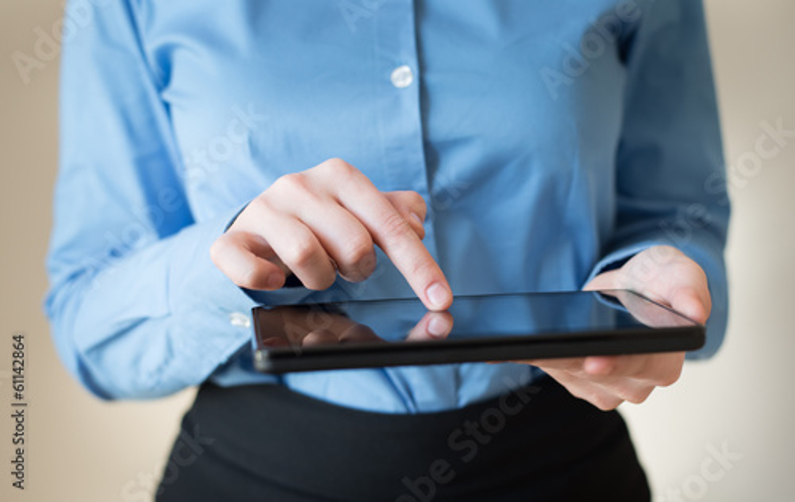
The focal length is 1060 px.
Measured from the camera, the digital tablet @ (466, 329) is 56.0 cm away.
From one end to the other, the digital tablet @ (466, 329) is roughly 23.5 cm.
